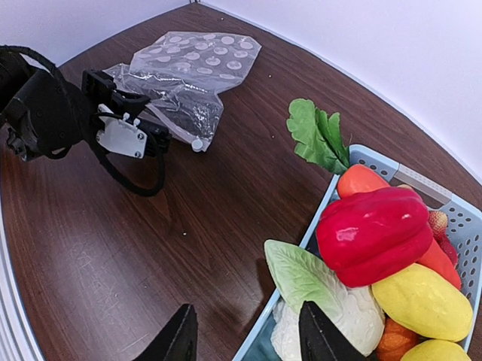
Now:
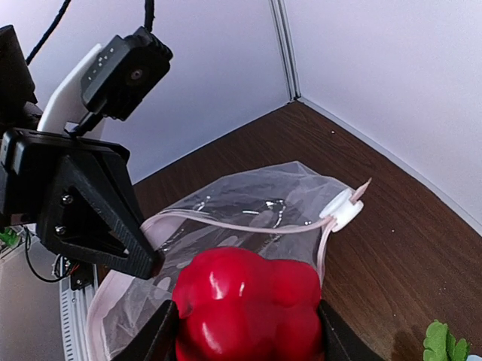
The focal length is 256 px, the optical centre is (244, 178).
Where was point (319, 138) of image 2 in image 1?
[209, 23]
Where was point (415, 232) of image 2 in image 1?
[293, 78]
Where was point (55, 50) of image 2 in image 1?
out of view
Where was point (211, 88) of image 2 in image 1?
out of view
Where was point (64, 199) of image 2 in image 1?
moved
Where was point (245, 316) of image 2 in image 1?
on the gripper
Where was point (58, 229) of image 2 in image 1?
moved
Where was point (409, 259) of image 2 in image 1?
[286, 95]
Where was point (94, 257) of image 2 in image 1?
moved
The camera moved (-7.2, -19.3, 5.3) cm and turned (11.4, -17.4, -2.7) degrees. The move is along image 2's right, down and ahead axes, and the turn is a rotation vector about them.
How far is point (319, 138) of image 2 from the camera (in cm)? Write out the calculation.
Match in image 1: (209, 23)
Lens distortion: too large to triangulate
Depth ≈ 61.8 cm
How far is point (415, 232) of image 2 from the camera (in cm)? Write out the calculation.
Match in image 1: (293, 78)
Lens distortion: too large to triangulate
Depth ≈ 38.5 cm
